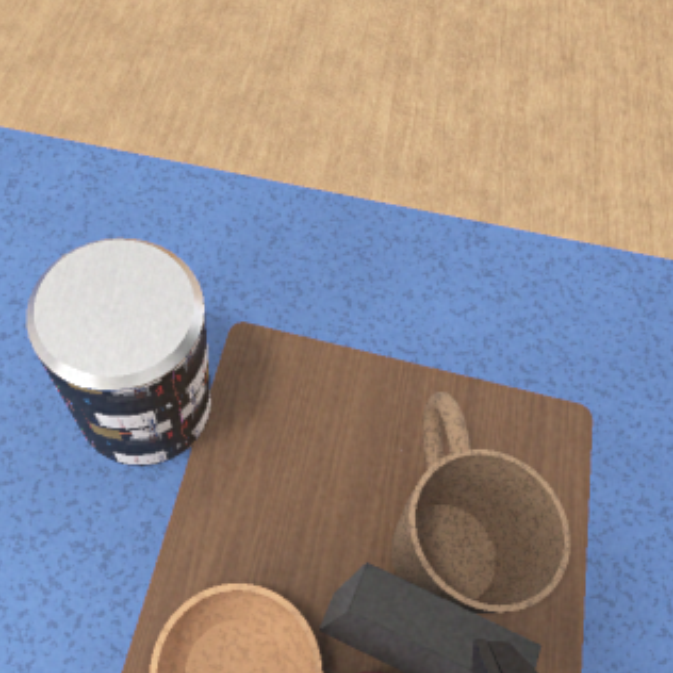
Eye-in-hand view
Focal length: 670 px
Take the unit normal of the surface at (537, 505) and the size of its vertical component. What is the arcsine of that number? roughly 4°
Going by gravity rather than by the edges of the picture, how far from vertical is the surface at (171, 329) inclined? roughly 90°
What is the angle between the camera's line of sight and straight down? roughly 30°
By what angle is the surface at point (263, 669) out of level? roughly 0°
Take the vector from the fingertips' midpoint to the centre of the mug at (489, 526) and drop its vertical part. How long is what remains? roughly 5 in
